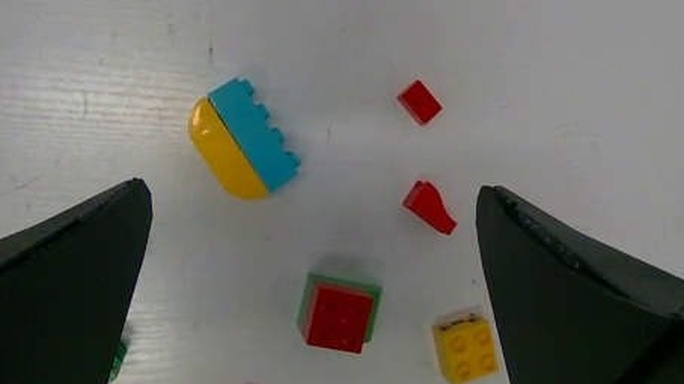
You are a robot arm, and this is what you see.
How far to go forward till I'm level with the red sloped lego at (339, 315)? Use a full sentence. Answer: The approach depth from the fingertips to the red sloped lego at (339, 315) is about 4.4 centimeters.
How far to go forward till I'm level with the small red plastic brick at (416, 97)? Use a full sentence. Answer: The approach depth from the fingertips to the small red plastic brick at (416, 97) is about 16.5 centimeters.
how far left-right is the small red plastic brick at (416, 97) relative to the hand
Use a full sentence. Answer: To be in line with the small red plastic brick at (416, 97), the fingertips should slide 5.4 centimeters right.
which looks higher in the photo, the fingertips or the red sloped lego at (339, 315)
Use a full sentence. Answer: The fingertips are higher in the photo.
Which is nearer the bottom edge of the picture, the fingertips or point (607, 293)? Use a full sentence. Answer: Point (607, 293) is closer to the bottom edge than the fingertips.
